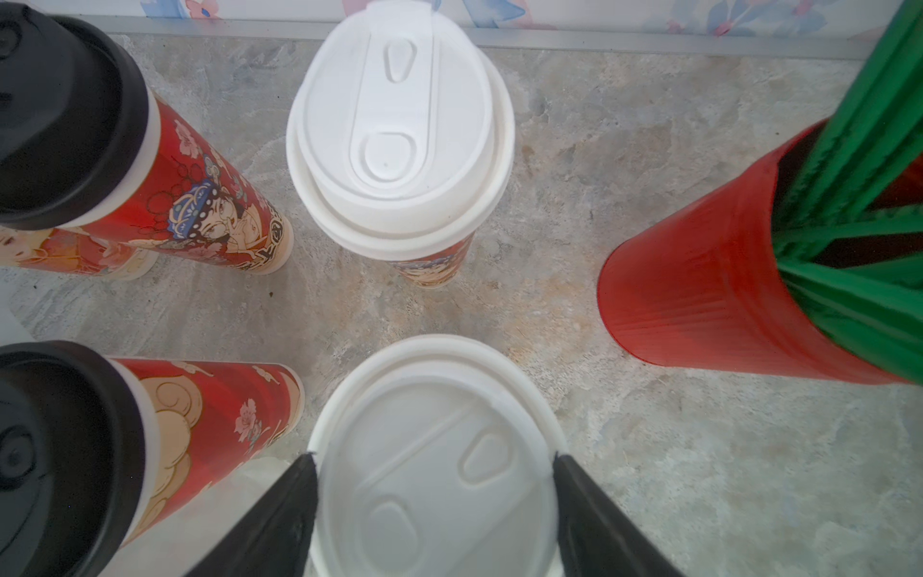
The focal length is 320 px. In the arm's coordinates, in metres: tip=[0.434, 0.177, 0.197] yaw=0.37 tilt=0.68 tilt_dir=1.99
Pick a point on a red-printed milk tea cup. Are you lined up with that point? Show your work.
Red-printed milk tea cup: pixel (433, 489)
Going straight down, the gripper lands at: (444, 464)
Error right in the picture: about -0.003 m
Error up in the picture: about -0.007 m
Picture right, in the arm's axes = (cos(yaw), sin(yaw)) = (cos(0.37), sin(0.37)) = (0.932, 0.362)
Picture up, in the arm's axes = (-sin(yaw), cos(yaw)) = (-0.362, 0.932)
Move = error right * picture right + error up * picture up = -0.003 * (0.932, 0.362) + (-0.007) * (-0.362, 0.932) = (0.000, -0.008) m
New position = tip + move = (0.434, 0.177) + (0.000, -0.008) = (0.434, 0.169) m
Length of the move = sqrt(0.000^2 + (-0.008)^2) = 0.008 m
Lined up (within 0.02 m)? 0.008 < 0.02, so yes
